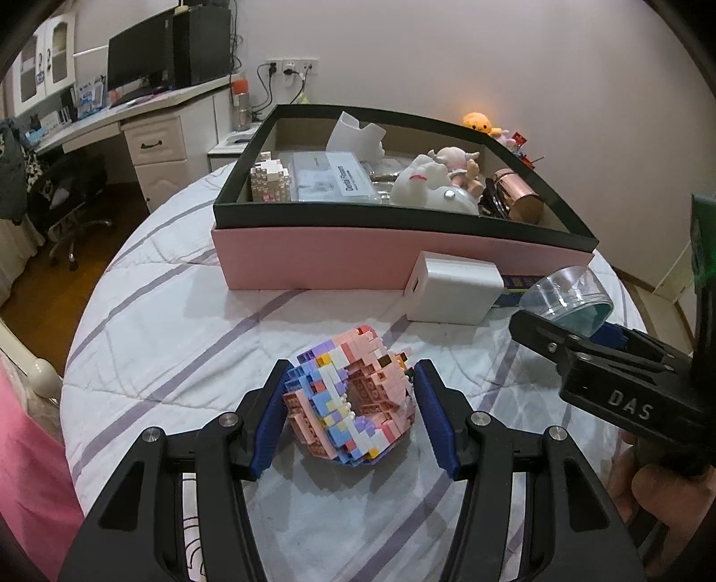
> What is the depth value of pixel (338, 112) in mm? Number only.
273
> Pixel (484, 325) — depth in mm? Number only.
162
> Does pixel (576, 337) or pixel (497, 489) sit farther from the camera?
pixel (576, 337)
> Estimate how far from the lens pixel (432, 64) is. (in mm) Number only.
860
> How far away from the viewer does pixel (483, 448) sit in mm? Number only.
61
